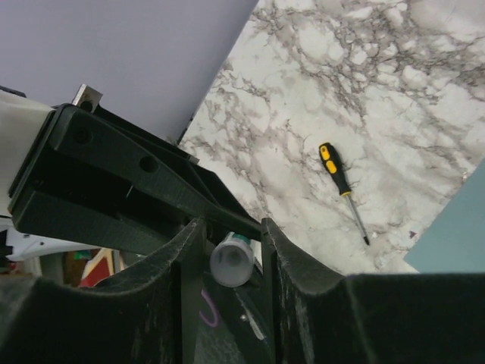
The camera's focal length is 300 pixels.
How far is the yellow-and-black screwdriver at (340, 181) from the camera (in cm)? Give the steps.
True size: about 15.5 cm
Edge pixels: (324, 143), (368, 244)
Size in pixels = sqrt((368 - 324)^2 + (244 - 143)^2) = 110 px
Depth = focal length * true size / size in pixels = 300 * 15.5 / 110 = 42.3 cm
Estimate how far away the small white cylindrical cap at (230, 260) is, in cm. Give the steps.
True size: about 1.9 cm
Edge pixels: (212, 254), (252, 267)
Size in pixels = sqrt((252 - 212)^2 + (267 - 254)^2) = 42 px
Depth = focal length * true size / size in pixels = 300 * 1.9 / 42 = 13.6 cm
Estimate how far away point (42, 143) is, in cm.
13.8
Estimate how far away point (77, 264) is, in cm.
242.7
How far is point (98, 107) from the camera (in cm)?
16.5
